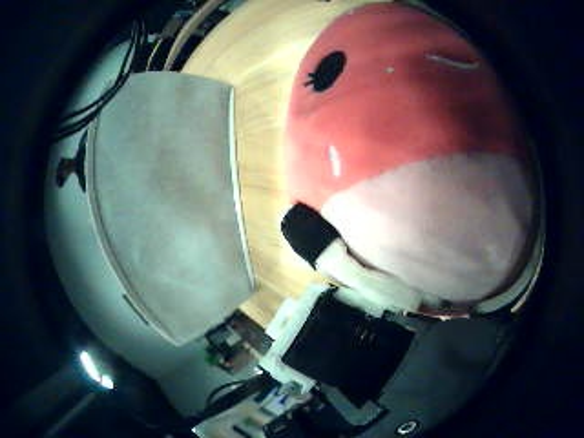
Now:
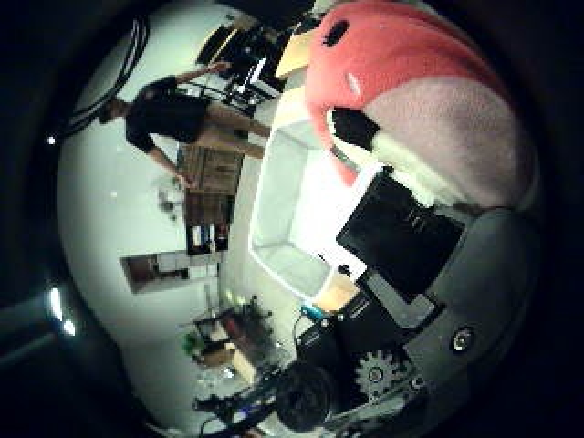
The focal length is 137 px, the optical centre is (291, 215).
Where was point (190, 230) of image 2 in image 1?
hidden
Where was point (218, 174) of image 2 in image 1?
hidden
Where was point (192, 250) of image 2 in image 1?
hidden
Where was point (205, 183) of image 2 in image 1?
hidden
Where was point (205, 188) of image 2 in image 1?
hidden
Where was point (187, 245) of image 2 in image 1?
hidden
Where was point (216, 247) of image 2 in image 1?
hidden
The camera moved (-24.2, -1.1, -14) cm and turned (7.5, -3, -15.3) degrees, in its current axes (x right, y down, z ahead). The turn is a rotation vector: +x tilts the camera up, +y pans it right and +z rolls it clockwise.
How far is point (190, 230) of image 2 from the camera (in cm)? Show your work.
In image 1: hidden, so can't triangulate
Depth by eye ≈ 207.0 cm
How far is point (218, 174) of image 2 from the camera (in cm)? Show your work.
In image 1: hidden, so can't triangulate
Depth by eye ≈ 193.9 cm
